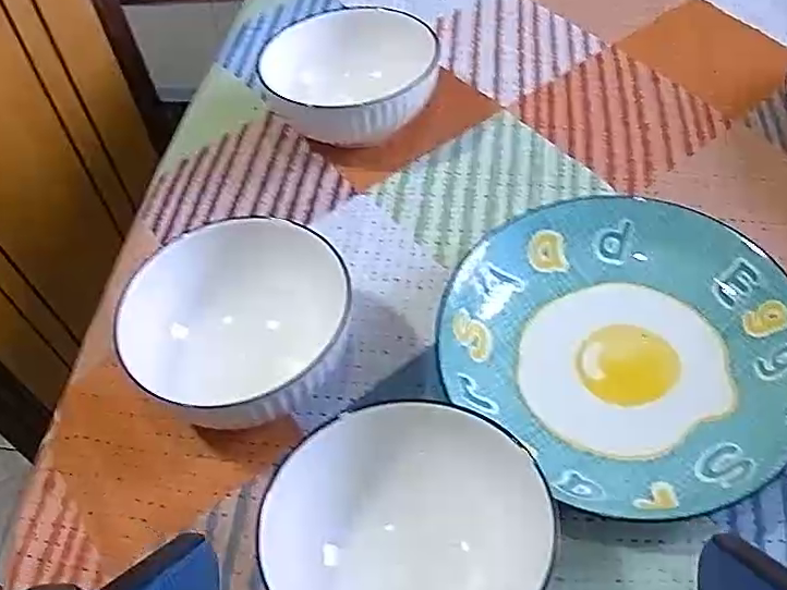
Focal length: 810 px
width of the small white bowl seen at (x=231, y=322) in scene: 0.117 m
d(the small white bowl seen at (x=231, y=322), the egg plate seen at (x=631, y=336)): 0.212 m
the egg plate seen at (x=631, y=336) or the white ribbed bowl seen at (x=346, y=76) in front: the egg plate
